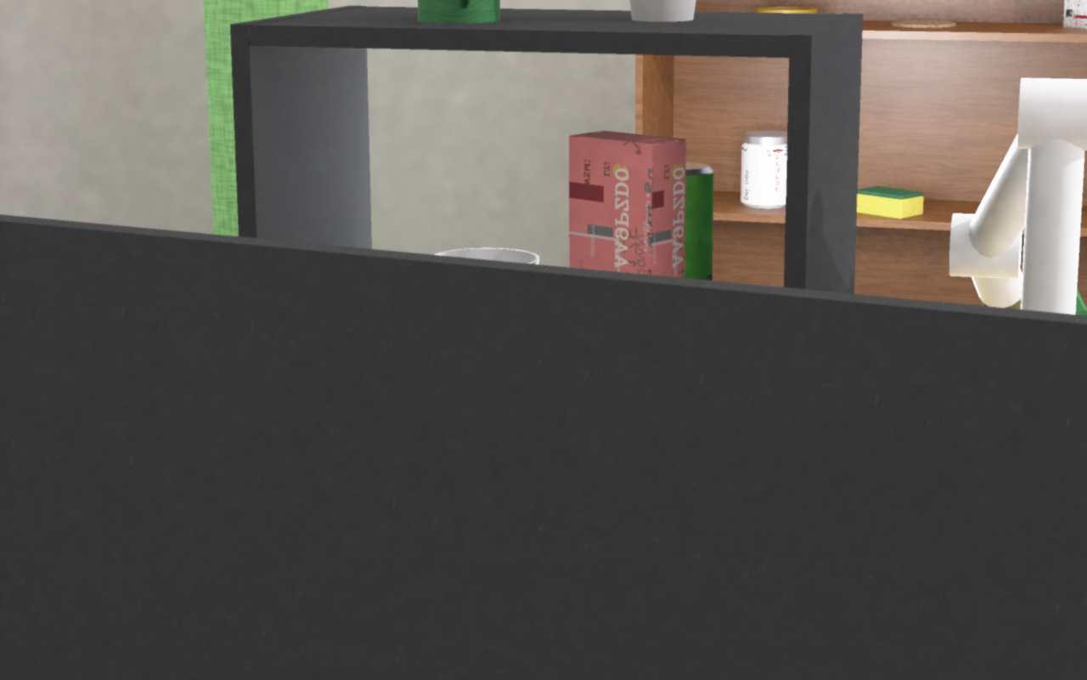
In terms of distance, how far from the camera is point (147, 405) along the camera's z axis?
4.201ft

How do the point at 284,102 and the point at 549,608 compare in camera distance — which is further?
the point at 284,102

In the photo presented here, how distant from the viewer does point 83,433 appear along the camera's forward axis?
4.298ft

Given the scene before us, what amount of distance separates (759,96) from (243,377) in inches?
82.15

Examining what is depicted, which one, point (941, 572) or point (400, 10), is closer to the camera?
point (941, 572)

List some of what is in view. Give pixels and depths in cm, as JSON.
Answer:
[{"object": "box", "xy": [627, 203], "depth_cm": 164.9}]

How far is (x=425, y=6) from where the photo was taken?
5.589 feet

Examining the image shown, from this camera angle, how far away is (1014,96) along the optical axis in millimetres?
3098

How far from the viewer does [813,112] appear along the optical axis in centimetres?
157.5

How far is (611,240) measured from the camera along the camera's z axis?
1.668 metres

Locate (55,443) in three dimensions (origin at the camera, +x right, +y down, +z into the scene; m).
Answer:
(-0.326, 0.069, 1.323)

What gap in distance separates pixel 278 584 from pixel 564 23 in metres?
0.632

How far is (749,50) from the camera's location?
1.562 metres

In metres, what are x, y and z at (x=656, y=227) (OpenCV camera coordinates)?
(0.093, -0.093, 1.640)

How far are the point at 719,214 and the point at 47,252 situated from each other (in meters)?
1.864

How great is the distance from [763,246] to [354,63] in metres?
1.465

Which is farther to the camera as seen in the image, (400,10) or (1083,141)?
(400,10)

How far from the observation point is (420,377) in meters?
1.179
